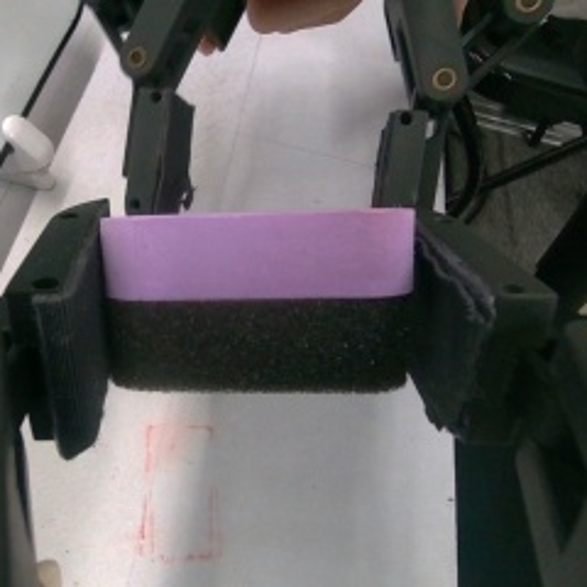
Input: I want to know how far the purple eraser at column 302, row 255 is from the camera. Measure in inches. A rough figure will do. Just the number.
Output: 3
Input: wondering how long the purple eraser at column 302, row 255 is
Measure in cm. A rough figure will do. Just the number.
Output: 5
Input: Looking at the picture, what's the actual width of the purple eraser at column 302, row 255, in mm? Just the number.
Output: 14
